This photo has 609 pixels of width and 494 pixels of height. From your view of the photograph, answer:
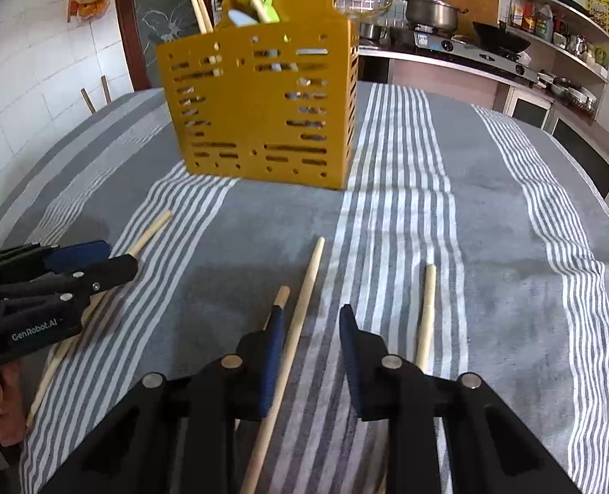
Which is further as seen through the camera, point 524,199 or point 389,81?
point 389,81

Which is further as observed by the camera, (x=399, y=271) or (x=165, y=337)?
(x=399, y=271)

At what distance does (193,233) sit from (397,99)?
1.103 feet

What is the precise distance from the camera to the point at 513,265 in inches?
5.79

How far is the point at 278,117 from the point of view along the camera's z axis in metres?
0.173

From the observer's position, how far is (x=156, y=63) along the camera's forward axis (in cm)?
116.8

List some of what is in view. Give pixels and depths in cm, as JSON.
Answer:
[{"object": "yellow holder", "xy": [262, 115], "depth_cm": 17.4}]

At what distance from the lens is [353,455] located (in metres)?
0.092

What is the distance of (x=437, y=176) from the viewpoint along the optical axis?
0.697 feet

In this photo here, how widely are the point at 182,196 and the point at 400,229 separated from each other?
0.177m

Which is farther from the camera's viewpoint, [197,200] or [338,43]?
[197,200]

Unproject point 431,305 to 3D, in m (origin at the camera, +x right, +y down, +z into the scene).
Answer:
(0.073, 0.034, 0.138)

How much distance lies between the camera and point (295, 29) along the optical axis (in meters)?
0.123

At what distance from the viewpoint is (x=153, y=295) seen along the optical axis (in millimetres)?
151

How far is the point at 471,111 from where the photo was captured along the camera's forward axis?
328 millimetres

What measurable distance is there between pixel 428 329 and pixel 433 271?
40mm

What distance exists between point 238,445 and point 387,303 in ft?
0.358

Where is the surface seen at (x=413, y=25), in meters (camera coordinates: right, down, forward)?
(0.477, -0.979, 0.794)
